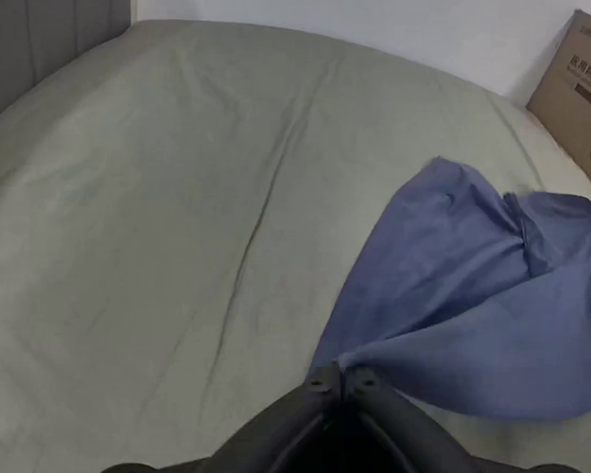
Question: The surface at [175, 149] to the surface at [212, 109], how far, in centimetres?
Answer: approx 11.0 cm

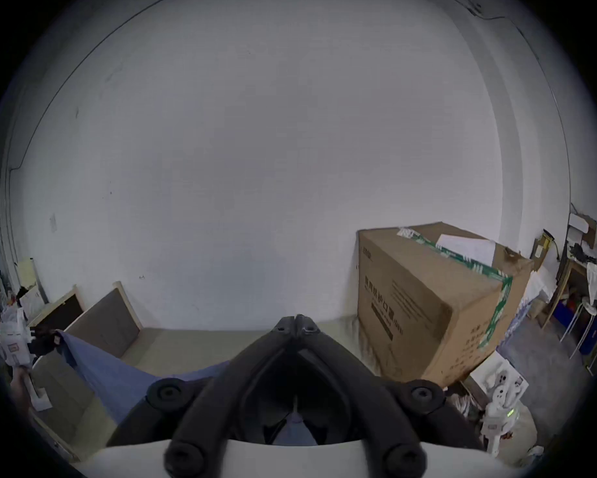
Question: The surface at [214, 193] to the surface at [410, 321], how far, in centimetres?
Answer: approx 87.8 cm

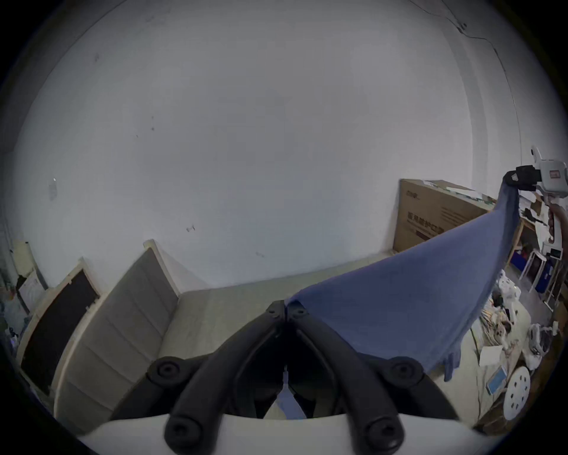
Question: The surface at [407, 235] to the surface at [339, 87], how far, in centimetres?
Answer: approx 95.4 cm

